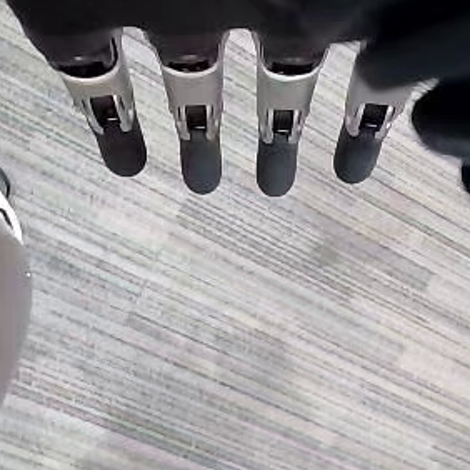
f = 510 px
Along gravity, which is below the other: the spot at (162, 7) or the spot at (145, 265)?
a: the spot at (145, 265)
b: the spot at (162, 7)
a
